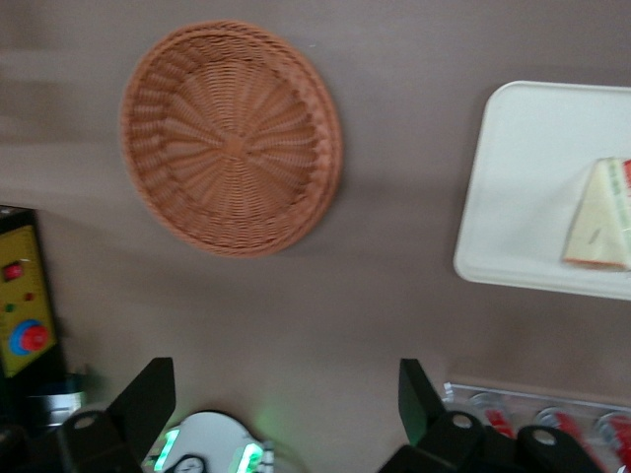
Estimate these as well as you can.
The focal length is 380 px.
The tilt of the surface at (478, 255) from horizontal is 0°.
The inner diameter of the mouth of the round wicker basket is 11 inches.
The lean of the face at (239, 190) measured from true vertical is 89°.
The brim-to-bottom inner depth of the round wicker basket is 2 inches.
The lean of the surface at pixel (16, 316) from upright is 1°.
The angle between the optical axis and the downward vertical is 21°.
